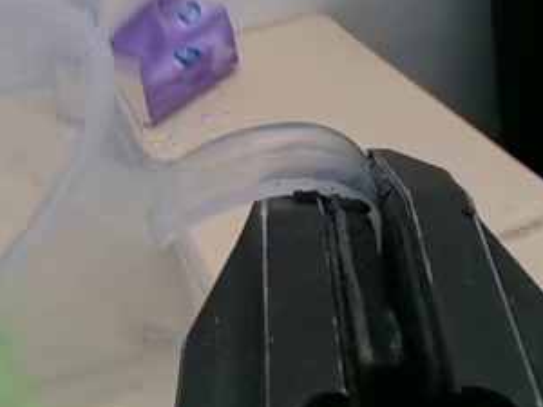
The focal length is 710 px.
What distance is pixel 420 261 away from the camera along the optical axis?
0.07m

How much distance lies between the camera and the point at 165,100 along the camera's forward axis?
56.9 cm

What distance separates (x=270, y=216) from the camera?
72mm

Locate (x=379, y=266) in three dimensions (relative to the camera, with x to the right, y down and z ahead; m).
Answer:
(0.011, 0.006, 0.072)

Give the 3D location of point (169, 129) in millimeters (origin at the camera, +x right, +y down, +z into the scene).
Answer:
(-78, -56, 536)

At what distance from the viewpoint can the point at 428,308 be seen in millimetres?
64

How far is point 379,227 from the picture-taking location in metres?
0.08

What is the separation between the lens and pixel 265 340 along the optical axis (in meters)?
0.06

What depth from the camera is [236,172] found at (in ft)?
0.29

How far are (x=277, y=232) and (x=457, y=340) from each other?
0.02 m

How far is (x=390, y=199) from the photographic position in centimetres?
7.5

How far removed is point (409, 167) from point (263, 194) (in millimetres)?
18

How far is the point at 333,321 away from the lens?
63 millimetres

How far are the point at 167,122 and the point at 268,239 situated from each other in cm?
49.8

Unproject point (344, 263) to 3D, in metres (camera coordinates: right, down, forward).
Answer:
(0.007, 0.006, 0.070)
